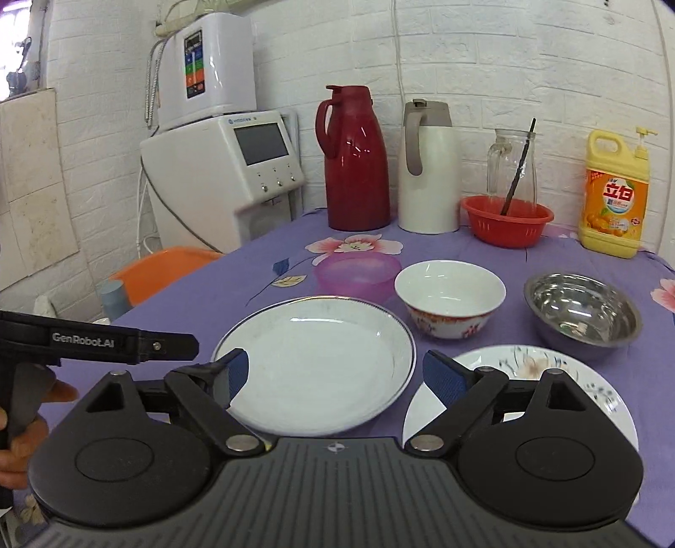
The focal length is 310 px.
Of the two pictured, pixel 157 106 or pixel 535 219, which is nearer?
pixel 535 219

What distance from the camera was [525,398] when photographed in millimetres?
77

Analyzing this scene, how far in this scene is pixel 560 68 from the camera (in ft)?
1.382

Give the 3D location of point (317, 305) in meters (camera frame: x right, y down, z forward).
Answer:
(-0.022, 0.031, 0.330)

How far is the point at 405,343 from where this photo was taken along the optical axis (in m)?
0.262

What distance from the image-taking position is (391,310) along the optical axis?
0.358 m

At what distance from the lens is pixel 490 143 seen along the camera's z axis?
22.86 inches

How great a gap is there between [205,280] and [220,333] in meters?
0.155

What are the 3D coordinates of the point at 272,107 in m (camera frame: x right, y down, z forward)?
(-0.187, -0.476, 0.785)

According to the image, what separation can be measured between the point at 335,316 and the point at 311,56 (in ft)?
2.308

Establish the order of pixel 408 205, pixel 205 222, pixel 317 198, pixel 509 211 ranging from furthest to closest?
pixel 317 198, pixel 205 222, pixel 408 205, pixel 509 211

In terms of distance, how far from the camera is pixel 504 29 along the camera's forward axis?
0.439 meters

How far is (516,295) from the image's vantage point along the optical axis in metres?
0.359

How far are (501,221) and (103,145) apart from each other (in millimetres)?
1079

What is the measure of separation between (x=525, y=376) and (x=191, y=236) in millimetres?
842

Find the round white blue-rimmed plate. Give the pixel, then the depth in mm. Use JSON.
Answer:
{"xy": [317, 362], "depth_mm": 281}

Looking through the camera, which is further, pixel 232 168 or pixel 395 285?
pixel 232 168

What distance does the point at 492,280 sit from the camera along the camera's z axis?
303 millimetres
